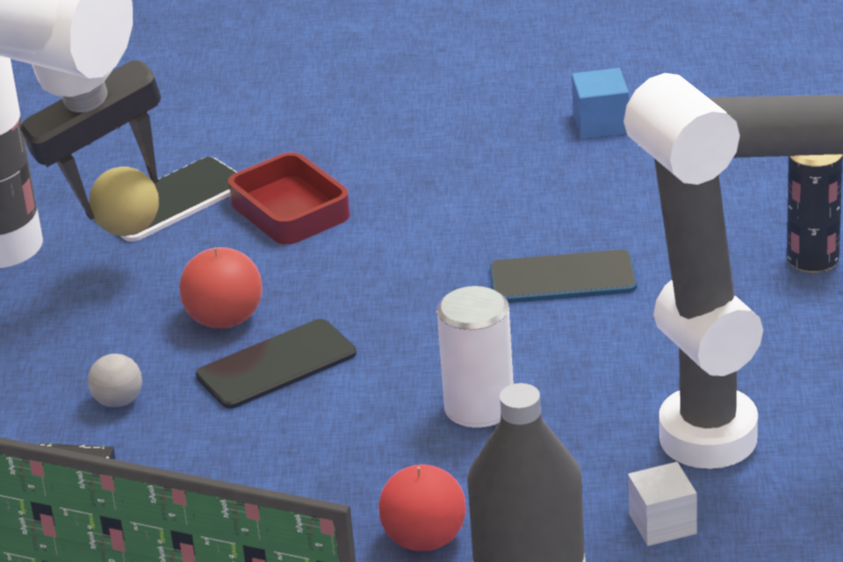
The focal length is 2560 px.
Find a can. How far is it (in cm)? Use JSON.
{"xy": [474, 355], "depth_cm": 234.3}
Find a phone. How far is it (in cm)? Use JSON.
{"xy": [275, 363], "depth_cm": 248.9}
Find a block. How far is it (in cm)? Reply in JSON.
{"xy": [662, 503], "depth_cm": 222.2}
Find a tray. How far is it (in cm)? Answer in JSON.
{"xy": [289, 198], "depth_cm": 274.1}
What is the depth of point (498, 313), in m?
2.337
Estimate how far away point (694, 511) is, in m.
2.238
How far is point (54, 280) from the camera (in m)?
2.647
